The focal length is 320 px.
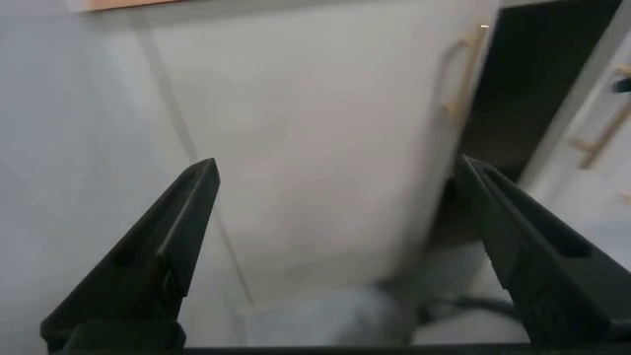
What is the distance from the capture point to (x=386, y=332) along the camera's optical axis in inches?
30.58

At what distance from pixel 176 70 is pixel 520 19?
386mm

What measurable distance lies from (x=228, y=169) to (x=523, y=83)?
42.2 centimetres

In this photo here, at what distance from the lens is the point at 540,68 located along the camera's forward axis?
434mm

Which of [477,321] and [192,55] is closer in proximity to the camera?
[192,55]

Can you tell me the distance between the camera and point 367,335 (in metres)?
0.771

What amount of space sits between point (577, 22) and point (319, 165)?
14.53 inches

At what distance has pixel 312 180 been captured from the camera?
479 mm

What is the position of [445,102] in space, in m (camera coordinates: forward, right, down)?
(0.426, 0.173, -0.104)

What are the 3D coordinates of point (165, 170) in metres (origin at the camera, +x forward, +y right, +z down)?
(0.407, -0.189, -0.013)

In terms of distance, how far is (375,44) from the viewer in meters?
0.338

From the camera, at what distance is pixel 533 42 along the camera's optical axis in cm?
40.2

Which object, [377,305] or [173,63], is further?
[377,305]

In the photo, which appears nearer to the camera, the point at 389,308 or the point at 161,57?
the point at 161,57

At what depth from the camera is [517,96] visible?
46.1cm

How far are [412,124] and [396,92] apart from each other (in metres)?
0.068

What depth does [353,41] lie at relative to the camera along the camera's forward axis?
330mm

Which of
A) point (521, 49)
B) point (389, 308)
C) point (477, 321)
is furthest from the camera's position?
point (389, 308)

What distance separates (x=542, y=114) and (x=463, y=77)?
0.200 metres

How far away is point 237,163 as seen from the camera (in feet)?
1.362

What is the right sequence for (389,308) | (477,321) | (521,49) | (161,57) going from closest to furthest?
(161,57) → (521,49) → (477,321) → (389,308)

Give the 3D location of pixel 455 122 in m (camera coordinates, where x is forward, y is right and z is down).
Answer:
(0.462, 0.202, -0.083)

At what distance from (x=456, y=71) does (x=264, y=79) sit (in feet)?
0.774
